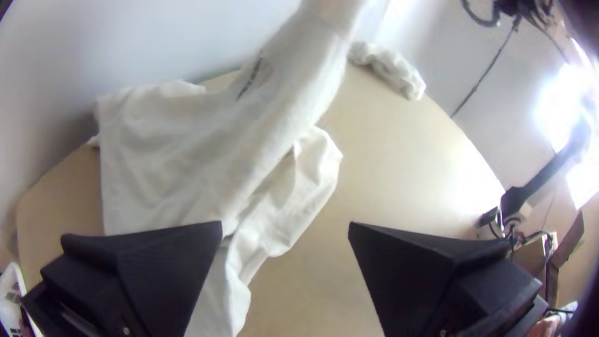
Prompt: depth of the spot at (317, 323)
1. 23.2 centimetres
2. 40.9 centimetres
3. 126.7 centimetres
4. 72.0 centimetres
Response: 1

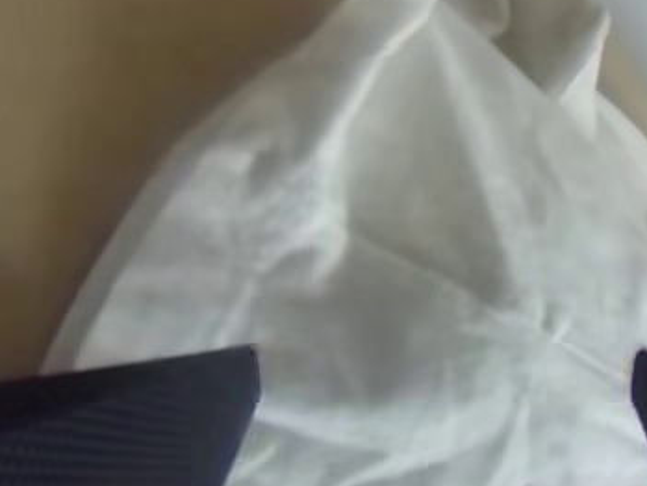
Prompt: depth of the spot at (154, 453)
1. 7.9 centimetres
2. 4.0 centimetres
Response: 1

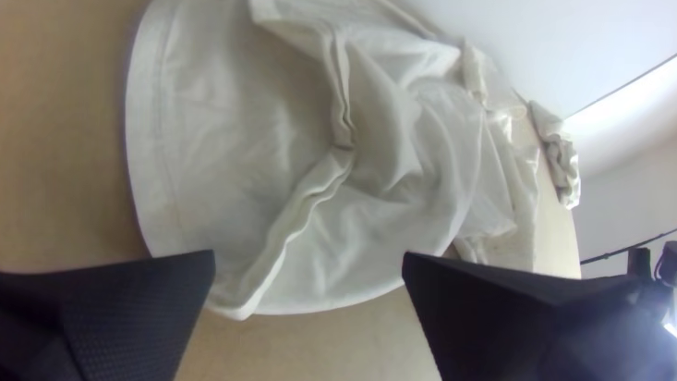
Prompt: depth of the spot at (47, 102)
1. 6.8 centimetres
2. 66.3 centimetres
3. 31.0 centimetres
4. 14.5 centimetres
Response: 4

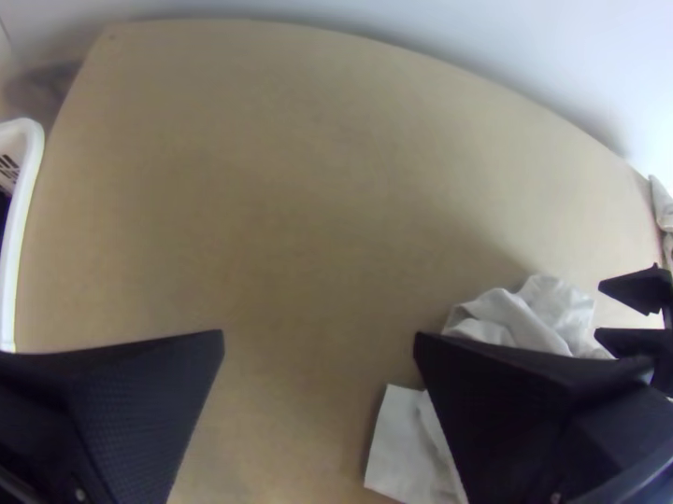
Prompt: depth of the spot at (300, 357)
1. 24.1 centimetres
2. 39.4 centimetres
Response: 1

